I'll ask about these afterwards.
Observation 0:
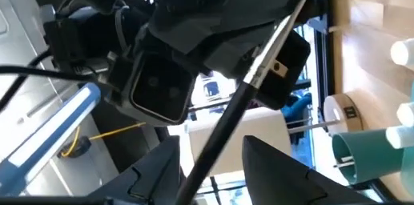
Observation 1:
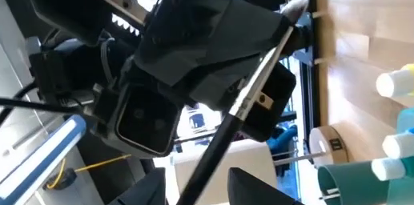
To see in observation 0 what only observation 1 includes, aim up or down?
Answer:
up
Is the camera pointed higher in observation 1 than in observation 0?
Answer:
yes
